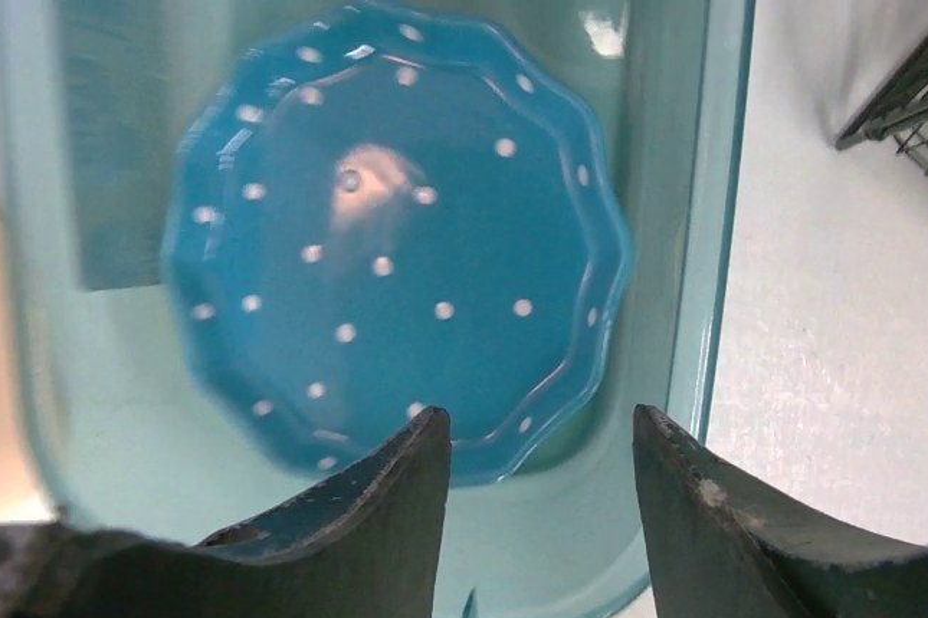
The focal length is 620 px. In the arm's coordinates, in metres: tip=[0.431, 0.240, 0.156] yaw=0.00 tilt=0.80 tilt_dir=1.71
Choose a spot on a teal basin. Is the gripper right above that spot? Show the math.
Teal basin: at (108, 78)
Going straight down, the gripper lands at: (576, 368)
Gap right in the picture: about -0.181 m
Gap up in the picture: about 0.113 m
Picture right, in the arm's axes = (cos(yaw), sin(yaw)) = (cos(0.00), sin(0.00)) = (1.000, 0.000)
Picture up, in the arm's axes = (-sin(yaw), cos(yaw)) = (0.000, 1.000)
Move = gap right * picture right + gap up * picture up = -0.181 * (1.000, 0.000) + 0.113 * (0.000, 1.000) = (-0.181, 0.113) m
New position = tip + move = (0.431, 0.240) + (-0.181, 0.113) = (0.250, 0.353) m
Distance to move = sqrt((-0.181)^2 + 0.113^2) = 0.213 m
Lined up (within 0.02 m)? 0.213 >= 0.02, so no
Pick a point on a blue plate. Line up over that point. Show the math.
Blue plate: at (396, 252)
Going straight down, the gripper lands at: (576, 368)
Gap right in the picture: about -0.076 m
Gap up in the picture: about 0.046 m
Picture right, in the arm's axes = (cos(yaw), sin(yaw)) = (cos(0.00), sin(0.00)) = (1.000, 0.000)
Picture up, in the arm's axes = (-sin(yaw), cos(yaw)) = (0.000, 1.000)
Move = gap right * picture right + gap up * picture up = -0.076 * (1.000, 0.000) + 0.046 * (0.000, 1.000) = (-0.076, 0.046) m
New position = tip + move = (0.431, 0.240) + (-0.076, 0.046) = (0.355, 0.286) m
Distance to move = sqrt((-0.076)^2 + 0.046^2) = 0.089 m
Already lined up (within 0.02 m)? 0.089 >= 0.02, so no
